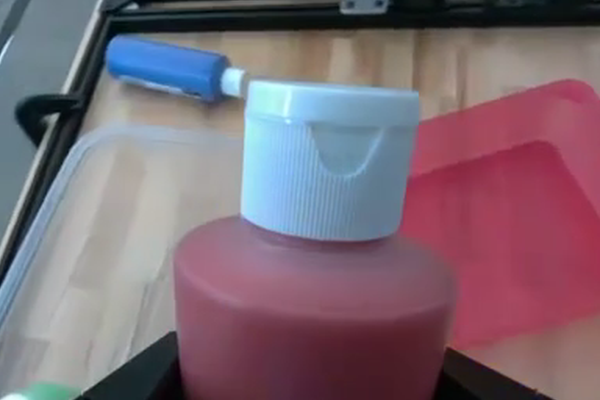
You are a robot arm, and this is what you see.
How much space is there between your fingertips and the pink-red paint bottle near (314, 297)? 0.040 m
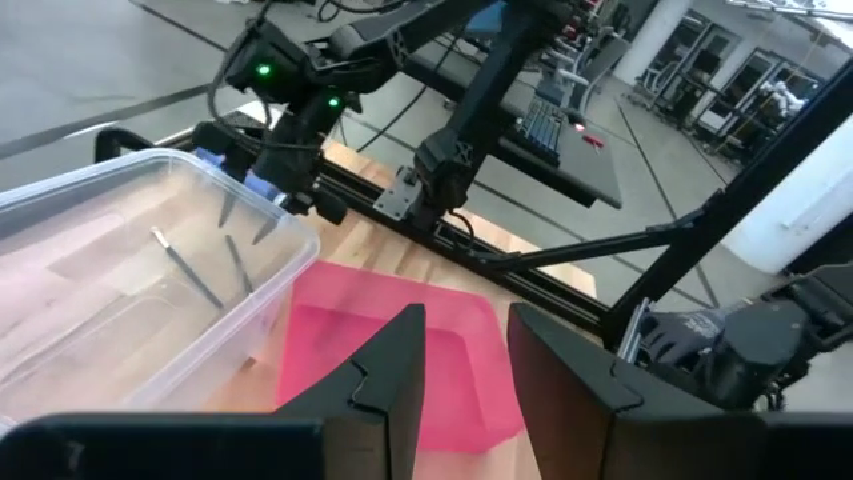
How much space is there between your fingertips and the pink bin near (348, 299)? 0.438 m
